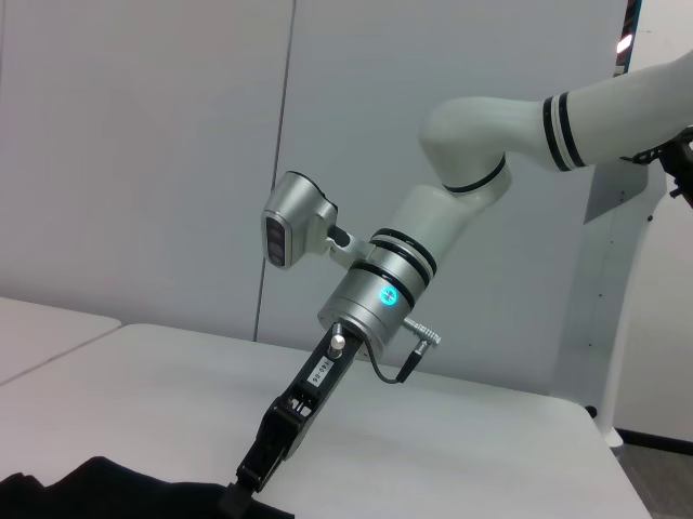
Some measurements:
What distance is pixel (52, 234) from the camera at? 90 cm
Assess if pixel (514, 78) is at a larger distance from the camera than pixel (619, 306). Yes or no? no
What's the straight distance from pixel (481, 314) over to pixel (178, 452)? 45 cm
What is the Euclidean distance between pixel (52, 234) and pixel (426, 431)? 58 cm
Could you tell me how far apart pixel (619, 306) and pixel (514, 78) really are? 140 cm
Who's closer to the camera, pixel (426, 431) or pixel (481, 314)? pixel (426, 431)
